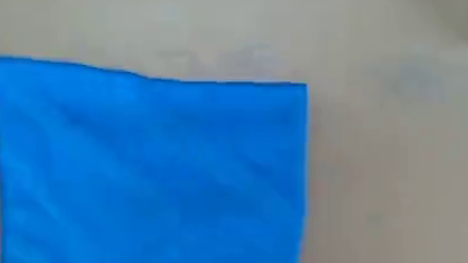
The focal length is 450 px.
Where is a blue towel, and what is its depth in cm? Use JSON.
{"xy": [152, 192], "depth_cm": 55.3}
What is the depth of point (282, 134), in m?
0.556
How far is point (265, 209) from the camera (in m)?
0.578
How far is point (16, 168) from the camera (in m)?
0.526
